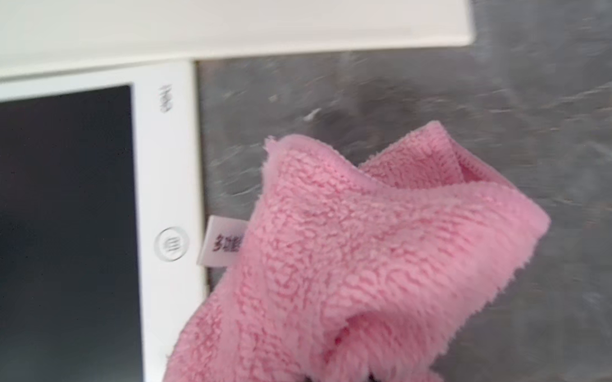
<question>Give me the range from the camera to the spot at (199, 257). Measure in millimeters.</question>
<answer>176</answer>
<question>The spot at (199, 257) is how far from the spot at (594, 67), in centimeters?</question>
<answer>21.3</answer>
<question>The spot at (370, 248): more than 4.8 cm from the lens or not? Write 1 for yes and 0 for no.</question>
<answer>1</answer>
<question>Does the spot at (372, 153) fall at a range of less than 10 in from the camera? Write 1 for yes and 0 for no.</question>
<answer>1</answer>
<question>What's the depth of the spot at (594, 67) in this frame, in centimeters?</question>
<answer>17.9</answer>
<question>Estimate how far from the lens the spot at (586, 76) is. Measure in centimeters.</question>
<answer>17.8</answer>
